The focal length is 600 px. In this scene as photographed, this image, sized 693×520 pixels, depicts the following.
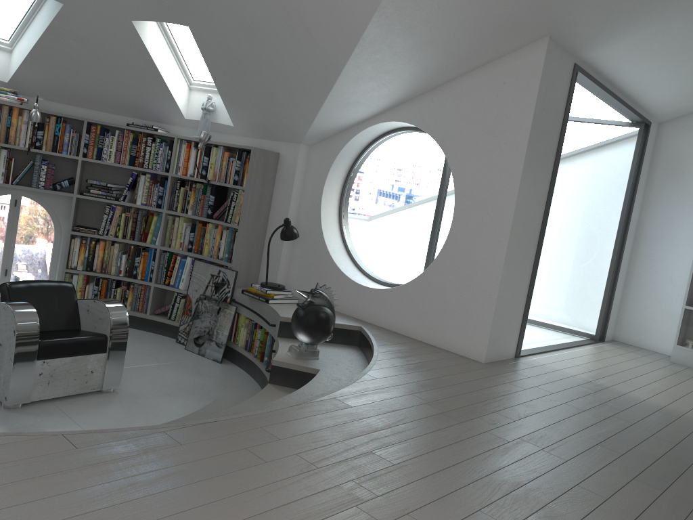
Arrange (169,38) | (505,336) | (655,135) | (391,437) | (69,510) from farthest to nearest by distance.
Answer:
1. (655,135)
2. (169,38)
3. (505,336)
4. (391,437)
5. (69,510)

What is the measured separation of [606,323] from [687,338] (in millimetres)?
21890

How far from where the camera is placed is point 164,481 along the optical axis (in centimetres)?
201

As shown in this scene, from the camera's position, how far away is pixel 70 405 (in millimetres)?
4117

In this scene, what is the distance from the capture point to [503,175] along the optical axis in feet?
14.8

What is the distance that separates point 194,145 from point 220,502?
15.5 feet

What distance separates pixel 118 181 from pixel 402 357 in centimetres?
388

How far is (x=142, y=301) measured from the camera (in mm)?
6270

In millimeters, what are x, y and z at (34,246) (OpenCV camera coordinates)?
(-15458, 205, 29755)

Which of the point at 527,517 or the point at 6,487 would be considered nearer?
the point at 6,487

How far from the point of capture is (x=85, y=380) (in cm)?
427

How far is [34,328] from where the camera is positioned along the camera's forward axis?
392 centimetres

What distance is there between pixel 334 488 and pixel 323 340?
223cm

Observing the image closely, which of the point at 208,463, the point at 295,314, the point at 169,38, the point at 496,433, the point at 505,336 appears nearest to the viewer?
the point at 208,463

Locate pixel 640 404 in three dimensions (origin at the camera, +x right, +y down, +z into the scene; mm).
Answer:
(2028, 1121, 4137)

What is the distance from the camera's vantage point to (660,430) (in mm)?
3601

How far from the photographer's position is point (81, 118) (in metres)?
6.00

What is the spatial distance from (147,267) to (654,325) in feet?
17.9

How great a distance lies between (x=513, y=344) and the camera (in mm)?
4847

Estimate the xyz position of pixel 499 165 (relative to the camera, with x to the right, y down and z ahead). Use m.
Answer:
(1.15, -0.58, 4.54)

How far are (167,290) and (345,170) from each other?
2382 mm

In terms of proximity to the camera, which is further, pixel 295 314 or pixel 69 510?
pixel 295 314
